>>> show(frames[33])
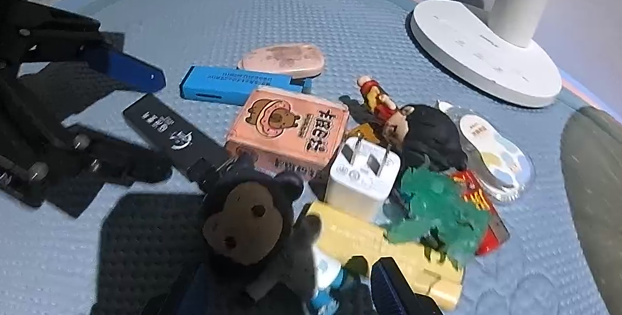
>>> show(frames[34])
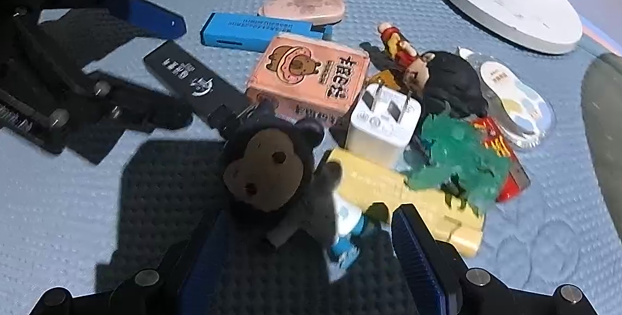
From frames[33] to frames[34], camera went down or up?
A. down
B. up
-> A. down
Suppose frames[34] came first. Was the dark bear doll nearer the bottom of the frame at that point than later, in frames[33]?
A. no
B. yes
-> A. no
